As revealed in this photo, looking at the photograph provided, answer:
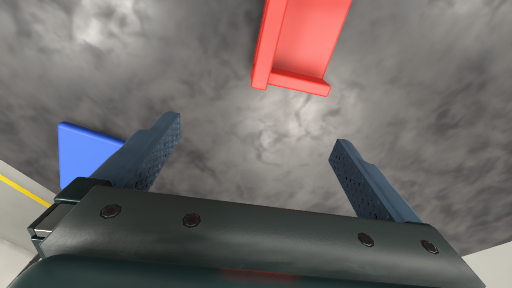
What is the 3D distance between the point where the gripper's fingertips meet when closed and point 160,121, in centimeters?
6.5

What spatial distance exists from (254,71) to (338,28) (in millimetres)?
108

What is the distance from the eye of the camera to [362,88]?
0.912 ft

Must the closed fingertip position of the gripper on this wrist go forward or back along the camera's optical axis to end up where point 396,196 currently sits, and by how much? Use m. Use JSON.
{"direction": "back", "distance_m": 0.048}

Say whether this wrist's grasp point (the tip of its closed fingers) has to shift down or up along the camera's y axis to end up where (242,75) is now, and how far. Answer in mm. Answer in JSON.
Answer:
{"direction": "up", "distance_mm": 82}

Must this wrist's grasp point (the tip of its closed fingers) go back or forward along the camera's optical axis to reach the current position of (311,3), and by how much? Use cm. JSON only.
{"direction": "forward", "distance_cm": 7.1}

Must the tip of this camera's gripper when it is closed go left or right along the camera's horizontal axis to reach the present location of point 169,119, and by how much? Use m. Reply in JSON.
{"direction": "left", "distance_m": 0.056}

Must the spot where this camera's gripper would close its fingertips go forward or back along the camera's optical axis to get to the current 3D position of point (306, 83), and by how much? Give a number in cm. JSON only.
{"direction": "forward", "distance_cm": 7.9}

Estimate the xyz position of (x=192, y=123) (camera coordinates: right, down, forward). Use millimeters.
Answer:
(-90, -29, 301)

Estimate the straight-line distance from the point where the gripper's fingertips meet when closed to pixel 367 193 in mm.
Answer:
76

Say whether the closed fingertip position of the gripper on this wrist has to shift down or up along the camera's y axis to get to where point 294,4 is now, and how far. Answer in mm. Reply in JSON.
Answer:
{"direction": "up", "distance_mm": 143}

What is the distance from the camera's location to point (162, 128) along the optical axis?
0.12 meters

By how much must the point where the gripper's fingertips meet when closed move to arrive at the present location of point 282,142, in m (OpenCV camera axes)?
(0.037, 0.002, 0.166)

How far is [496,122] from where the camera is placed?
12.02 inches

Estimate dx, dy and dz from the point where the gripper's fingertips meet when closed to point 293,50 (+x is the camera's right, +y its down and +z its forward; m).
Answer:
(0.041, -0.104, 0.094)

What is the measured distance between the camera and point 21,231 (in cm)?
170.2

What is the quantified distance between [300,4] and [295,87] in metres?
0.09

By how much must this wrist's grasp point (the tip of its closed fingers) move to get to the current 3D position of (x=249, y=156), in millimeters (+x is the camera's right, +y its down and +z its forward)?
(-12, 24, 178)

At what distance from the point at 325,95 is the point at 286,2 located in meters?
0.10

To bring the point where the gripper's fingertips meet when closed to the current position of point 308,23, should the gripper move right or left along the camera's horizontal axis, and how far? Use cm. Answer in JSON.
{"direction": "right", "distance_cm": 5.5}
